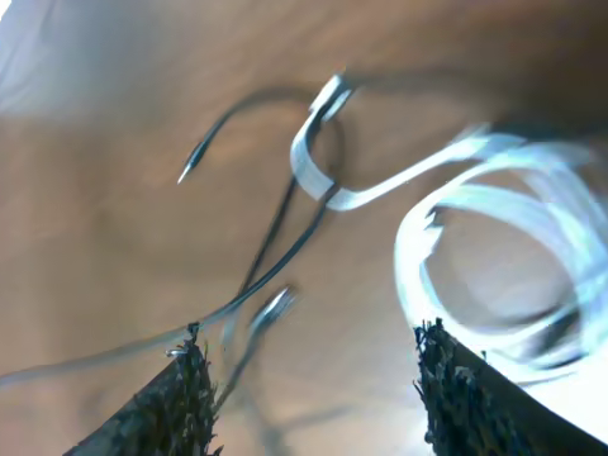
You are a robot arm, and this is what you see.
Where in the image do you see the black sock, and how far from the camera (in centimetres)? This image doesn't seem to have a black sock in it.
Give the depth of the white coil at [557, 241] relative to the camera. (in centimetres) It's about 17.7 centimeters away.
